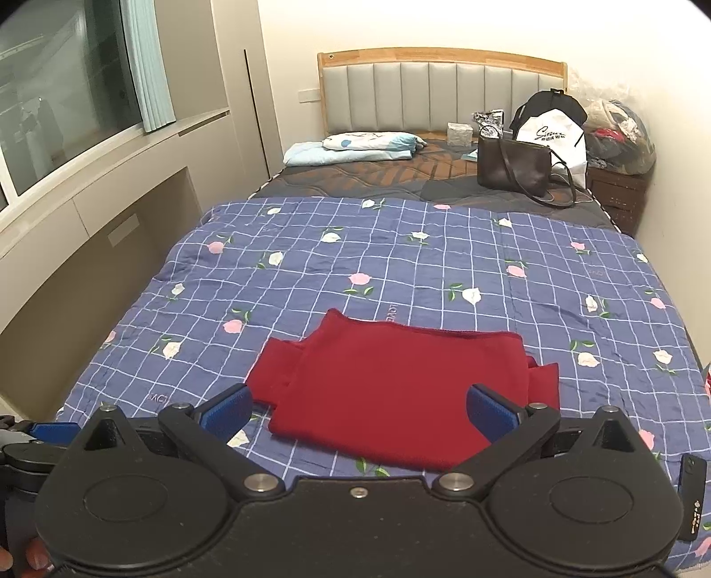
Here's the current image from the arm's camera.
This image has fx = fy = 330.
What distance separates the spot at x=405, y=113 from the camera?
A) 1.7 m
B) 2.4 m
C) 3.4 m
A
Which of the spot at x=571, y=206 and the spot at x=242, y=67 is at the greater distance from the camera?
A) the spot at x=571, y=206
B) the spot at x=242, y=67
B
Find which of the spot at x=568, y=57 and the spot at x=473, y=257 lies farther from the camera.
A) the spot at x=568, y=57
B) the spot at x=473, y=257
A
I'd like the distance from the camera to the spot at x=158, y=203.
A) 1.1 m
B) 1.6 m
B
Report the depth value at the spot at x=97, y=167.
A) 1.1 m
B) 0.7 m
A
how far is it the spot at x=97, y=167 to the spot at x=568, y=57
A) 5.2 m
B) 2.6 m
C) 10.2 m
B
